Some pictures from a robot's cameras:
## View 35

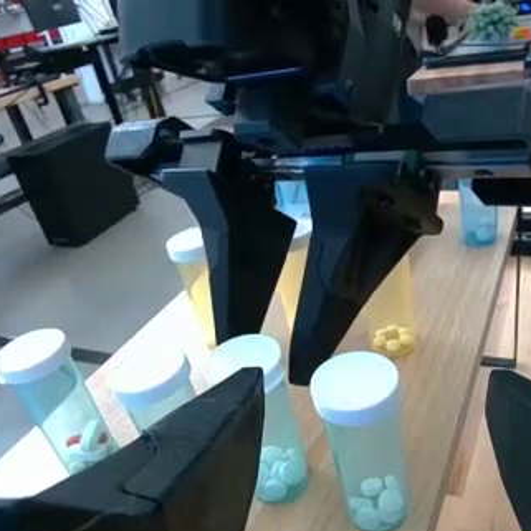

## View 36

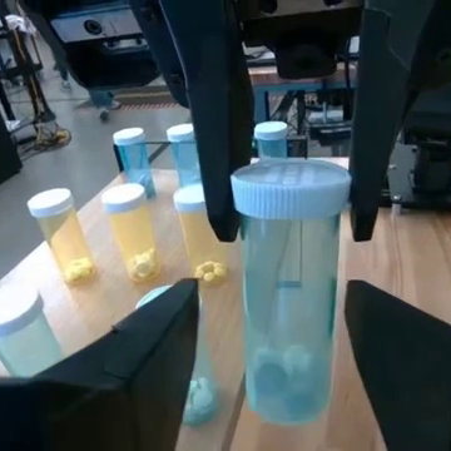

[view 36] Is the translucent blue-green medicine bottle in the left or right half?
left
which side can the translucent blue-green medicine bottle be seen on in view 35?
right
